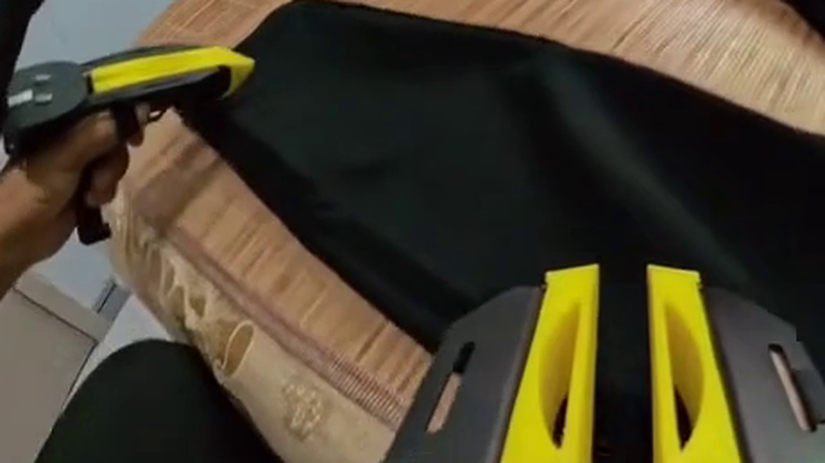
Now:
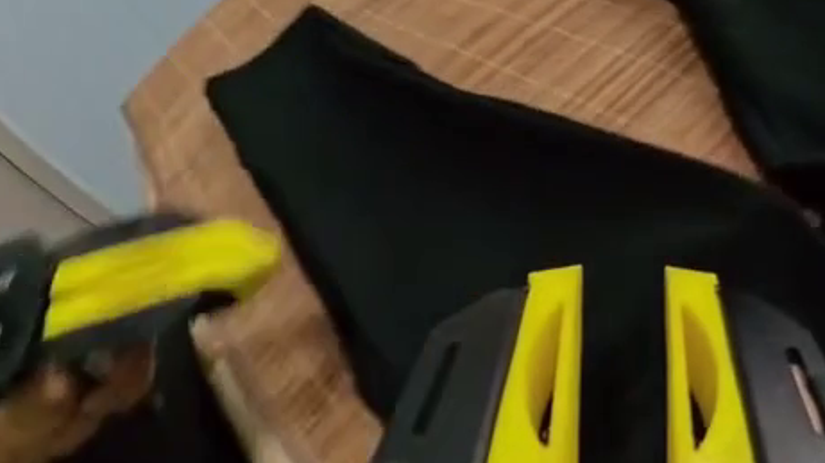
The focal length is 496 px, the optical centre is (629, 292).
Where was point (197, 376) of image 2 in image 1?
[205, 388]
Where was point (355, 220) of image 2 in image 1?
[418, 155]
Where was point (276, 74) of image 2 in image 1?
[267, 44]
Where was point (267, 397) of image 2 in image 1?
[329, 379]
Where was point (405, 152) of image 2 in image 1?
[466, 82]
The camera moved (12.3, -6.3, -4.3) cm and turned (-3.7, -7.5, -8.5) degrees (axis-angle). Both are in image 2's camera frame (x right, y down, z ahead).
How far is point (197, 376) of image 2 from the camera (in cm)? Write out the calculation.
In image 1: (205, 388)
Lens distortion: too large to triangulate
Depth ~ 31.4 cm
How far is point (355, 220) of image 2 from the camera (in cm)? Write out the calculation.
In image 1: (418, 155)
Lens distortion: too large to triangulate
Depth ~ 32.5 cm
